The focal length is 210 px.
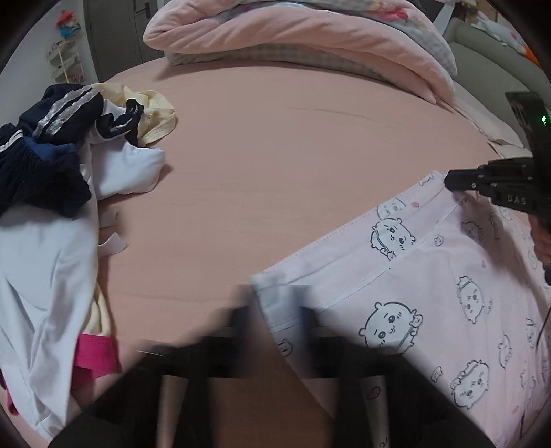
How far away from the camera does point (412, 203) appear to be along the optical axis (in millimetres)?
177

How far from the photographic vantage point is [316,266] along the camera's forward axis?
5.72 inches

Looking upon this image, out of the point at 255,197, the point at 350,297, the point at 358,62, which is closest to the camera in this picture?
the point at 350,297

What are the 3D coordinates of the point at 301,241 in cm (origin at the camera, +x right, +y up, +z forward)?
(2.1, -0.7, 15.8)

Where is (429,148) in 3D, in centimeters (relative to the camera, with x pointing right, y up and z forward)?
(25.2, 13.6, 25.2)

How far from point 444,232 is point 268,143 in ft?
0.70

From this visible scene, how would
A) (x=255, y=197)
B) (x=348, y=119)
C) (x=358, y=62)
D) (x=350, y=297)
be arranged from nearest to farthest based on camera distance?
1. (x=350, y=297)
2. (x=255, y=197)
3. (x=348, y=119)
4. (x=358, y=62)

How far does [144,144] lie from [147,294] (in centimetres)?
19.6

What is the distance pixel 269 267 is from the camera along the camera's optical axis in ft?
0.48

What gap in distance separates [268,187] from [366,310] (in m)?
0.13

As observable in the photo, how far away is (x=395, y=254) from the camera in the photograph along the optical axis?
5.75 inches

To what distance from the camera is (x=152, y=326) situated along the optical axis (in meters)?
0.12

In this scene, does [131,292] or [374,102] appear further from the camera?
[374,102]

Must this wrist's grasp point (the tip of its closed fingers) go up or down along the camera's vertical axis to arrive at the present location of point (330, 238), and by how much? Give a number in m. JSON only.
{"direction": "up", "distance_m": 0.030}

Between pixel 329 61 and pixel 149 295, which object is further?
pixel 329 61

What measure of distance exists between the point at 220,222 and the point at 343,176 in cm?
12.8

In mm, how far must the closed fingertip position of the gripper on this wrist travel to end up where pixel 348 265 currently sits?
57

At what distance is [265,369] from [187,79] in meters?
0.57

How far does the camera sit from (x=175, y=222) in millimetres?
169

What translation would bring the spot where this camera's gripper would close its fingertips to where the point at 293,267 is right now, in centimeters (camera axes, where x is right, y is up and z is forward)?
(1.4, 1.1, 1.5)

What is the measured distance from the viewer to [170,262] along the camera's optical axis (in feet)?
0.49

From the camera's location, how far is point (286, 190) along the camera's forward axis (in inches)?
7.43

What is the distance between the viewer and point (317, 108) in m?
0.28

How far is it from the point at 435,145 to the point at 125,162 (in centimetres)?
44.9

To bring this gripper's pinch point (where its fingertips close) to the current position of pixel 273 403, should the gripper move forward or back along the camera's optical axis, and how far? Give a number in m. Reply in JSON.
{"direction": "back", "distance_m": 0.033}

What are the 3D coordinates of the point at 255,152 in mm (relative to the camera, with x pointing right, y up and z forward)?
(-20, 88, 219)
